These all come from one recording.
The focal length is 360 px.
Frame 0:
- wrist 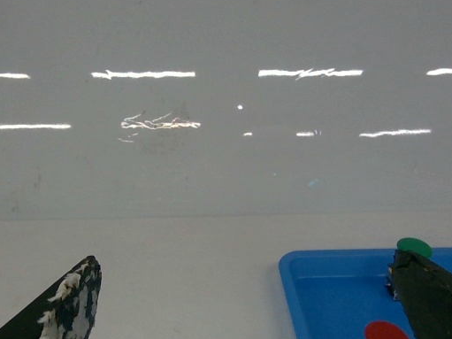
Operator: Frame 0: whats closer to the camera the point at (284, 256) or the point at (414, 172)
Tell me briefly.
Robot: It's the point at (284, 256).
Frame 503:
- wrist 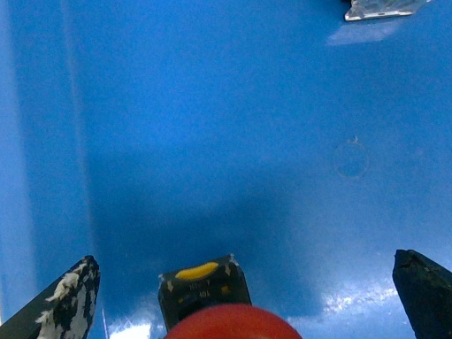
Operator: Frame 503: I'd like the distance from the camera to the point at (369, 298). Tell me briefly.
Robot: Close to 5.7 inches.
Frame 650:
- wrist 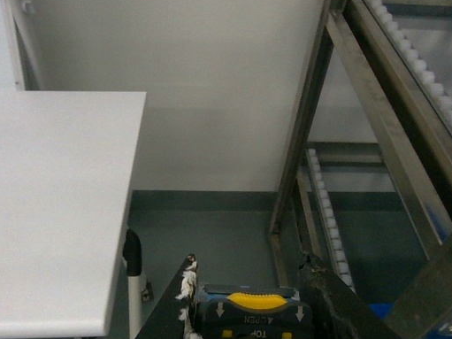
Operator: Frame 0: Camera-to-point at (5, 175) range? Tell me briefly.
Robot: 24.6 inches from the camera.
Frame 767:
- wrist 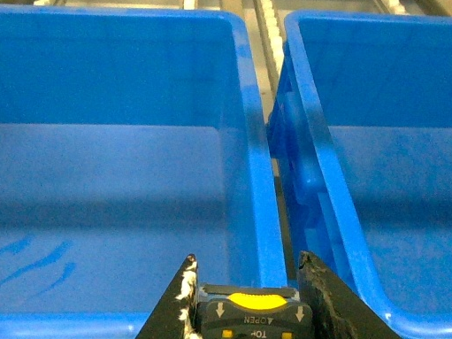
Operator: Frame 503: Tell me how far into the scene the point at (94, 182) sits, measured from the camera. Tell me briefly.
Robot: It's roughly 5.6 inches from the lens.
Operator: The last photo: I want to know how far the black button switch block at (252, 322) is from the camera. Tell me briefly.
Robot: Somewhere near 3.1 inches.
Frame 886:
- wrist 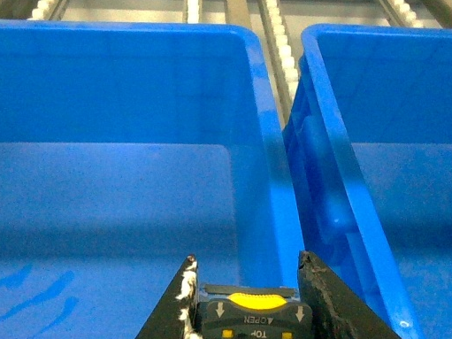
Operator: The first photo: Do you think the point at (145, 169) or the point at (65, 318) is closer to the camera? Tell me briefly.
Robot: The point at (65, 318), it seems.
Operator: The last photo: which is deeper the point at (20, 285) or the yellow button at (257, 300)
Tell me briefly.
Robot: Probably the point at (20, 285).
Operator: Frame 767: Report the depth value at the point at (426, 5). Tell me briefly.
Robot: Around 33.0 inches.
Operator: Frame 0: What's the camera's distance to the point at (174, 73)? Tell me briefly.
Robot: The point at (174, 73) sits about 24.0 inches away.
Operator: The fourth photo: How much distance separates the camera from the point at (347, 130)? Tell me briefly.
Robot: Depth: 19.8 inches.
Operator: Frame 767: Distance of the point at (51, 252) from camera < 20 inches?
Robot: yep
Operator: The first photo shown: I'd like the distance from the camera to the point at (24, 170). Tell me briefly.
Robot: Depth: 24.6 inches.
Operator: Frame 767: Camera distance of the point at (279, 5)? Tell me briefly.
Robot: The depth is 38.1 inches.
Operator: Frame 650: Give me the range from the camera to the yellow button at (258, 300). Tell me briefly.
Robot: About 3.2 inches from the camera.
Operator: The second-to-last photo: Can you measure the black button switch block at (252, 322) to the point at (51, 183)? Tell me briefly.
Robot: Somewhere around 16.0 inches.
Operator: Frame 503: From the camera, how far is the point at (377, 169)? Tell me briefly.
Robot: Somewhere near 6.1 inches.
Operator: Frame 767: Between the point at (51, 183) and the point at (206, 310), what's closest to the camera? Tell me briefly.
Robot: Pretty sure it's the point at (206, 310).
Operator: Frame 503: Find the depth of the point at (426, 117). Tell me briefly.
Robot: About 6.3 inches from the camera.
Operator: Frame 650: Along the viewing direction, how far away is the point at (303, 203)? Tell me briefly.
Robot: 42.6 inches from the camera.
